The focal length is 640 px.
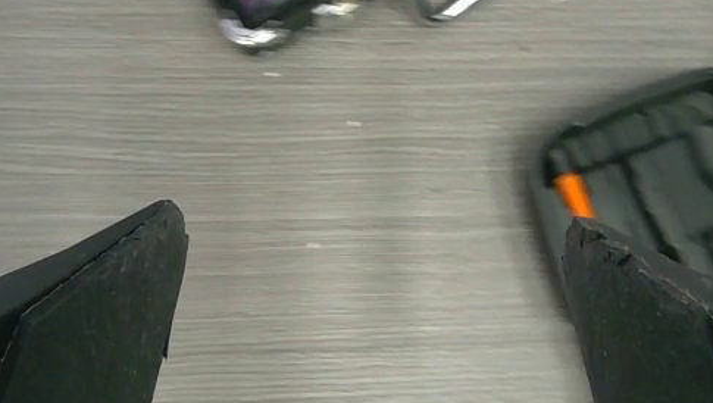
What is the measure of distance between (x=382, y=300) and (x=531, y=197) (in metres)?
0.103

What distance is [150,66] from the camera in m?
0.368

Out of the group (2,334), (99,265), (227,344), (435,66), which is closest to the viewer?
(2,334)

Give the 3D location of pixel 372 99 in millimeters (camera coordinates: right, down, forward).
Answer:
(10, -60, 369)

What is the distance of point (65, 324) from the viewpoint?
0.318ft

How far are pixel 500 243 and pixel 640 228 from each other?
0.076 meters

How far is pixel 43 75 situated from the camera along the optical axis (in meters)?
0.365

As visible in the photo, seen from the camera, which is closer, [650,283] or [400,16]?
[650,283]

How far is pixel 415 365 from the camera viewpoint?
1.146 feet

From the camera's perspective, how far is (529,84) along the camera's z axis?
0.372 m

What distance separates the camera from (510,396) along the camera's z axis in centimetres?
34.8

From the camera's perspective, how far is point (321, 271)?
35.5 centimetres

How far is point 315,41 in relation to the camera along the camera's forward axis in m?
0.372

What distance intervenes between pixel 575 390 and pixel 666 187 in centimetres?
12.3

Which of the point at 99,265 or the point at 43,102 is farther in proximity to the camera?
the point at 43,102

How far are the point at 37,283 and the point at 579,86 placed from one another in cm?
33.9

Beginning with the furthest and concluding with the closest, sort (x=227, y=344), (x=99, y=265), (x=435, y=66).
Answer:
(x=435, y=66) > (x=227, y=344) > (x=99, y=265)

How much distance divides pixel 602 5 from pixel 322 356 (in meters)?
0.268

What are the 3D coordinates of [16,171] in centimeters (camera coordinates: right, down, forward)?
(-18.7, -1.7, 35.8)

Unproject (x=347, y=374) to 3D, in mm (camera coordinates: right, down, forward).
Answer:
(-4, 91, 348)

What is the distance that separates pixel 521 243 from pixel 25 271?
11.55 inches

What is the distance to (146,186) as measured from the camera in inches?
14.12
